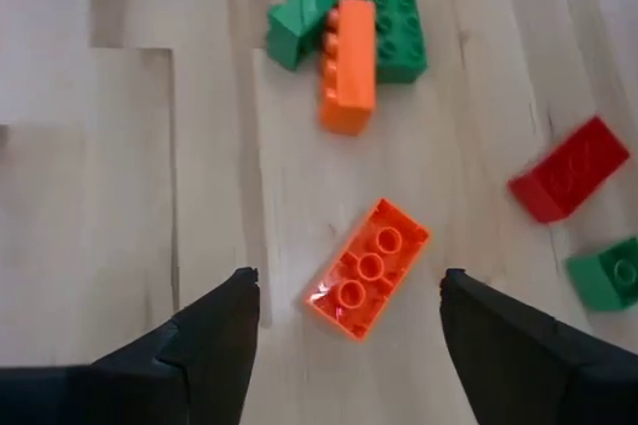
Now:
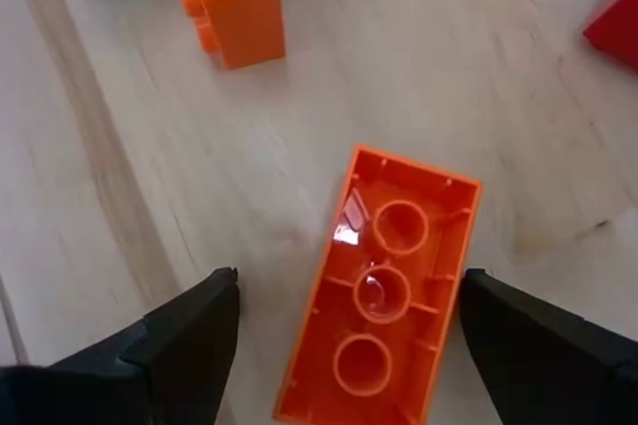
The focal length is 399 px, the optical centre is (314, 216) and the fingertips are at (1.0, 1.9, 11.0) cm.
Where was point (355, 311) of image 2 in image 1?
[356, 270]
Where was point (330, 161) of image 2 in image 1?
[361, 197]
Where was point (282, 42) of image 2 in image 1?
[360, 130]
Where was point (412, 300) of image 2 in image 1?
[382, 275]
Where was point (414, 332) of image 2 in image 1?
[377, 287]
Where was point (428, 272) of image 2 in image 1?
[394, 264]
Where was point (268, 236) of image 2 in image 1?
[318, 223]
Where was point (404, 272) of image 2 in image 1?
[383, 260]
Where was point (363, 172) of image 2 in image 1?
[380, 209]
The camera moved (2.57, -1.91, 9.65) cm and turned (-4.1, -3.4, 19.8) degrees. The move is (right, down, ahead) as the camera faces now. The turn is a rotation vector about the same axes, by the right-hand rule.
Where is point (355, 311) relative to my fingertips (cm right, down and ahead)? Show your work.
In image 1: (356, 270)
Lens distortion: small
Corrected for the turn = (356, 270) rotated by (4.1, 3.4, -19.8) degrees = (390, 221)
Disparity in y = 221 - 311 = -90 px
Pixels from centre = 221 - 216 = 5 px
Depth = (focal length · move down - pixels from centre · move ahead) / disparity = (399 · (-1.91) - 5 · 9.65) / (-90) = (-762.09 - 48.25) / (-90) = -810.34 / (-90) = 9.0 cm
Right of the camera = (x - centre x) · depth / focal length = (355 - 314) · 9.0 / 399 = 0.9 cm
Down from the camera = (y - centre y) · depth / focal length = (311 - 216) · 9.0 / 399 = 2.1 cm
Offset = (right, down, depth) - fingertips = (0.9, 2.1, 9.0) - (1.0, 1.9, 11.0) = (-0.1, 0.2, -2.0) cm
If I closed now, would that point be between the fingertips? yes
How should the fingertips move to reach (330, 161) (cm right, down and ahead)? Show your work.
In image 1: (361, 197)
Lens distortion: small
Corrected for the turn = (361, 197) rotated by (4.1, 3.4, -19.8) degrees = (371, 149)
Disparity in x = 371 - 330 = 41 px
Pixels from centre = 371 - 314 = 57 px
Depth = (focal length · move right - pixels from centre · move ahead) / disparity = (399 · 2.57 - 57 · 9.65) / 41 = (1025.43 - 550.05) / 41 = 475.38 / 41 = 11.6 cm
Right of the camera = (x - centre x) · depth / focal length = (330 - 314) · 11.6 / 399 = 0.5 cm
Down from the camera = (y - centre y) · depth / focal length = (161 - 216) · 11.6 / 399 = -1.6 cm
Offset = (right, down, depth) - fingertips = (0.5, -1.6, 11.6) - (1.0, 1.9, 11.0) = (-0.5, -3.5, 0.6) cm
If I closed now, would that point be between the fingertips? no
